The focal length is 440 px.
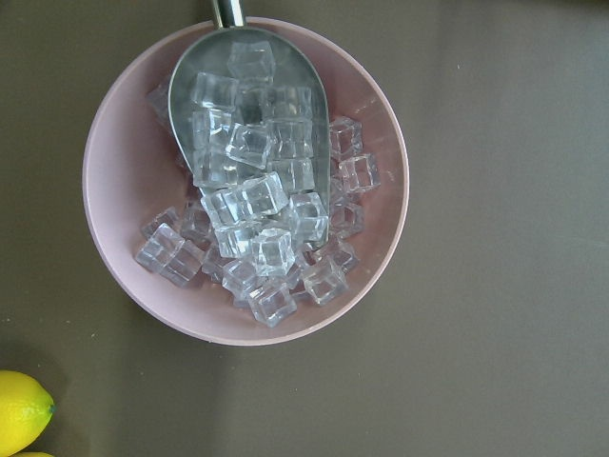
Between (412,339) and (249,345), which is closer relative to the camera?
(249,345)

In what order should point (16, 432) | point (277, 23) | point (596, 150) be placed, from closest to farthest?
point (277, 23), point (16, 432), point (596, 150)

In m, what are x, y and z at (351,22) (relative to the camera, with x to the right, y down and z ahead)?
(0.037, -0.167, 0.359)

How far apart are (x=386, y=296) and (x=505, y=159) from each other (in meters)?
0.150

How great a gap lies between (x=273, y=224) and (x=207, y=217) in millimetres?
57

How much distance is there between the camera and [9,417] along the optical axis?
328 mm

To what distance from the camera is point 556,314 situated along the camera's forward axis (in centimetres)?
37.1

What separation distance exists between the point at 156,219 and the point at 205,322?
0.085m

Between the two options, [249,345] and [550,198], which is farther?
[550,198]

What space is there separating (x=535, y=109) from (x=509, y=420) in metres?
0.263

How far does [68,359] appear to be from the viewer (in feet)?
1.236

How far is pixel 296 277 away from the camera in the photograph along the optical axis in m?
0.298

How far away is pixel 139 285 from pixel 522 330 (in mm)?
308

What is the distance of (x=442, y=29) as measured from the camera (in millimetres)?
359

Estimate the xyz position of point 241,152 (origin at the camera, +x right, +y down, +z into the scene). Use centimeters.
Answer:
(-4.1, -4.7, 27.8)

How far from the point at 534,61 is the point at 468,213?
0.135 metres

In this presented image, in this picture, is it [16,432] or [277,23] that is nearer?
[277,23]

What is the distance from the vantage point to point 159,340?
1.234ft

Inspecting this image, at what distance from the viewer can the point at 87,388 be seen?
1.241ft

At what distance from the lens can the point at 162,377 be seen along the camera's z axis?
0.378 m

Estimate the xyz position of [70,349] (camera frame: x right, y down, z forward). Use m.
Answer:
(-0.201, 0.105, 0.376)

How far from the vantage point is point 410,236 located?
0.368m

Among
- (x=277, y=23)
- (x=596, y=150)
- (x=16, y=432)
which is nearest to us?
(x=277, y=23)
